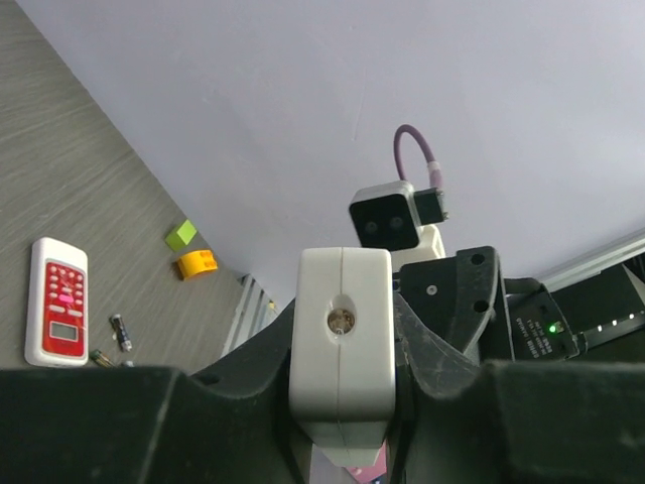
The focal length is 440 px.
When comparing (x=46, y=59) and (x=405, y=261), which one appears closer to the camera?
(x=405, y=261)

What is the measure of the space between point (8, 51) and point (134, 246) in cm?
27.8

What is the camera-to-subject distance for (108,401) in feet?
0.121

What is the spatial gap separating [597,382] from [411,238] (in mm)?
255

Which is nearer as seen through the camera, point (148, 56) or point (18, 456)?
point (18, 456)

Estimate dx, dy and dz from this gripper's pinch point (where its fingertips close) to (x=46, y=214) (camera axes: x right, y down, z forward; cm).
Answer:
(-31.0, -4.9, 34.9)

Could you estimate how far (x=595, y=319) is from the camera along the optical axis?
93.9cm

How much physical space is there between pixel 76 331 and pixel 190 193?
0.363m

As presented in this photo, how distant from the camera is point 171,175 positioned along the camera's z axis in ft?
2.451

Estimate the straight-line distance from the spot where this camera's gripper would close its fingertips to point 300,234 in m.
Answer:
0.657

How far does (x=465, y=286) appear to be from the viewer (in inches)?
9.00

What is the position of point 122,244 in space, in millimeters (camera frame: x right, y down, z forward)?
(-259, 3, 585)

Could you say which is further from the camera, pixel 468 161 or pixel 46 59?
pixel 468 161

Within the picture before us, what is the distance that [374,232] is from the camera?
0.290 meters

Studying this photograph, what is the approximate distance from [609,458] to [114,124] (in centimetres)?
78.4

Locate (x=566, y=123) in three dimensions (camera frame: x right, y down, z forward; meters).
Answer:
(0.409, -0.198, 0.696)

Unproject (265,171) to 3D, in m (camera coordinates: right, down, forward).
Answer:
(-0.095, -0.118, 0.745)

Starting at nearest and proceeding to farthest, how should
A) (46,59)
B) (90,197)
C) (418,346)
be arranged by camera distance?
(418,346) < (90,197) < (46,59)

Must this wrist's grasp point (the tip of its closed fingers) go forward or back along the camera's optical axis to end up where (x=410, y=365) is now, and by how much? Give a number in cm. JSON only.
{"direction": "back", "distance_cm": 6.5}

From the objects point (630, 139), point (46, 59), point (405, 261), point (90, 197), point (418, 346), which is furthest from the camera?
point (630, 139)

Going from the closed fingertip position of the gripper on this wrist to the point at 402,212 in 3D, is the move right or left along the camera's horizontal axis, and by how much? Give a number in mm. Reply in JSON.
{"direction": "right", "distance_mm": 44}

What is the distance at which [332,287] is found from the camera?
0.089 meters

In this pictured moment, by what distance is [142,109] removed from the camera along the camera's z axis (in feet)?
2.283

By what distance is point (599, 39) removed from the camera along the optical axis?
63.4 centimetres

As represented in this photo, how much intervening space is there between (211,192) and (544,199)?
594mm

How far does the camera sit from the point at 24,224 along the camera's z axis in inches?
18.46
